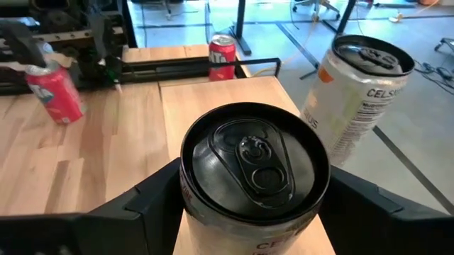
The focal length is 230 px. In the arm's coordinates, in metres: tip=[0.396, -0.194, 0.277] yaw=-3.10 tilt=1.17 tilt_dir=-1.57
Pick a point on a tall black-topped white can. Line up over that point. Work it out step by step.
Tall black-topped white can: pixel (252, 176)
Where the gripper would land: (253, 166)
Gap right in the picture: about -0.006 m
Gap up in the picture: about -0.021 m
Picture right, in the arm's axes = (cos(yaw), sin(yaw)) = (cos(-3.10), sin(-3.10)) = (-0.999, -0.042)
Picture up, in the arm's axes = (-sin(yaw), cos(yaw)) = (0.042, -0.999)
Move = gap right * picture right + gap up * picture up = -0.006 * (-0.999, -0.042) + (-0.021) * (0.042, -0.999) = (0.005, 0.021) m
Goal = tip + move = (0.396, -0.194) + (0.005, 0.021) = (0.401, -0.173) m
Distance to move = sqrt(0.005^2 + 0.021^2) = 0.022 m
Already lined up (within 0.02 m)? 0.022 >= 0.02, so no
